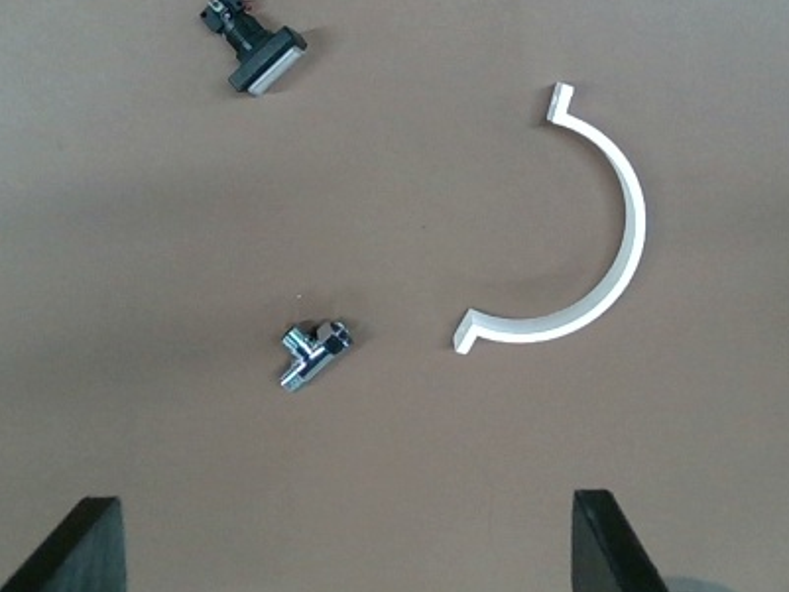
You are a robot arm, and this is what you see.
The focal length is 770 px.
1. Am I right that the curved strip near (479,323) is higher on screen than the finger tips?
yes
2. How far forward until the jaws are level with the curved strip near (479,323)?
36.1 cm
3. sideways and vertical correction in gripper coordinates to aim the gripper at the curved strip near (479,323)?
6.4 cm to the right, 3.9 cm down
